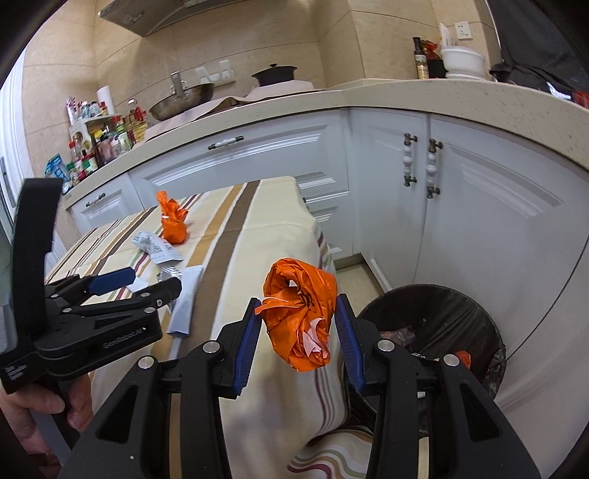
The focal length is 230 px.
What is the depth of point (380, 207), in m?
0.670
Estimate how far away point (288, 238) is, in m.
0.258
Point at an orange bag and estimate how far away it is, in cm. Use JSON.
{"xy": [297, 313], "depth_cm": 10.5}
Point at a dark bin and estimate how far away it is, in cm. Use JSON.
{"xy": [438, 321], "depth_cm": 35.7}
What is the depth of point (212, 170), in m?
0.687
